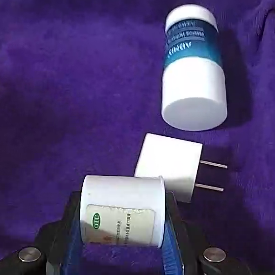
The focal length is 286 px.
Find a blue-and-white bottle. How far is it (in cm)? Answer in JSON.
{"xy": [193, 68], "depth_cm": 14.4}
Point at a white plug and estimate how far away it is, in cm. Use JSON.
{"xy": [170, 167], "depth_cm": 13.1}
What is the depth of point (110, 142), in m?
0.169
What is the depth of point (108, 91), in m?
0.188
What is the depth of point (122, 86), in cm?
18.8
